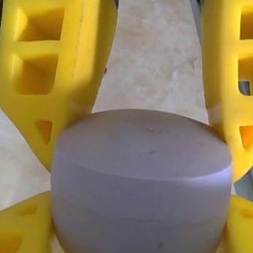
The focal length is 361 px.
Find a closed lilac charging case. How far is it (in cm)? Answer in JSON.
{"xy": [141, 205], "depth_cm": 6.3}
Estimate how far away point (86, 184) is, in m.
0.066
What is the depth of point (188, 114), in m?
0.384
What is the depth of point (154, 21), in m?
0.530
